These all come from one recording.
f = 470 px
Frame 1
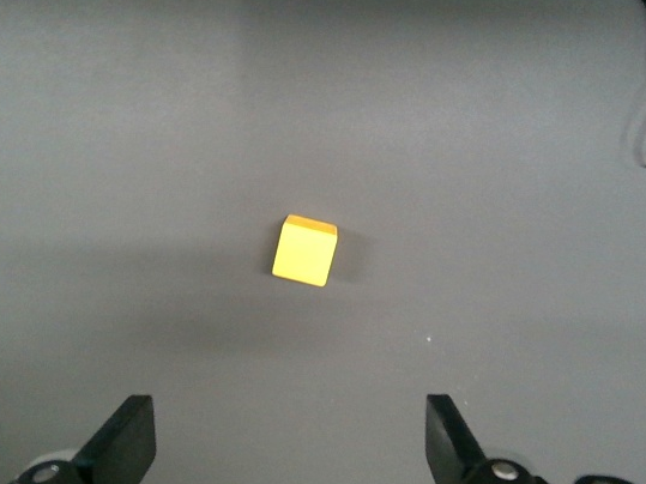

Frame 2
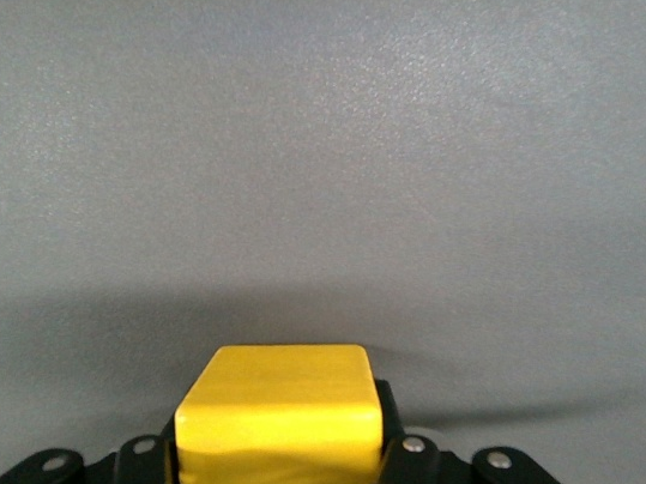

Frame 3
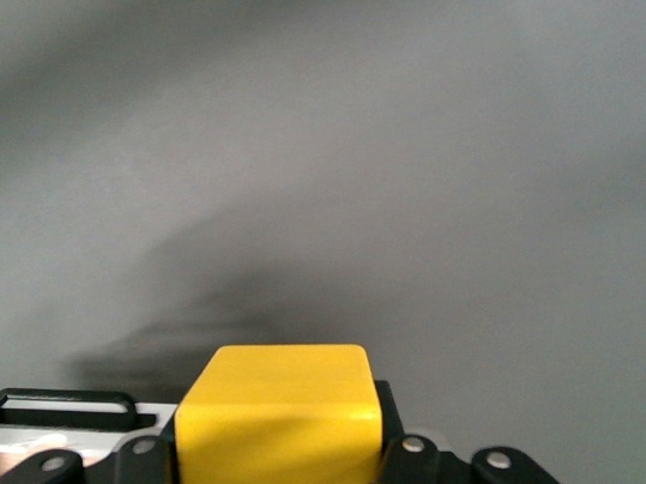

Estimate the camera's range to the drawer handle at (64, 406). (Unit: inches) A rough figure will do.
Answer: 18
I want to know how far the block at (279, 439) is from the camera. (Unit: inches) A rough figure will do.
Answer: 4
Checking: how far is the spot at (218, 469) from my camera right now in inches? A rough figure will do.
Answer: 4
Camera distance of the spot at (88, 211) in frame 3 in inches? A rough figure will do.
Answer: 21
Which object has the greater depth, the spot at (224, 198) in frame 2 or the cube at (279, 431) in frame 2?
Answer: spot at (224, 198) in frame 2
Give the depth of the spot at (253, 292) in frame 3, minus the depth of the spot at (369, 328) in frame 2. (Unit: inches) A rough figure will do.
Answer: 16
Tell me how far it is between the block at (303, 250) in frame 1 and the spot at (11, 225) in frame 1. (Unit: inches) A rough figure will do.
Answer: 12
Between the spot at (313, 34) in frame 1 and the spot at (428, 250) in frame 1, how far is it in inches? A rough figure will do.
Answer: 9
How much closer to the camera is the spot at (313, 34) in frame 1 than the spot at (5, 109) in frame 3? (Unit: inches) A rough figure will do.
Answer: 4
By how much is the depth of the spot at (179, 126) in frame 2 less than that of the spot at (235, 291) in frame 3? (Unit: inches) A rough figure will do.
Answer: 16
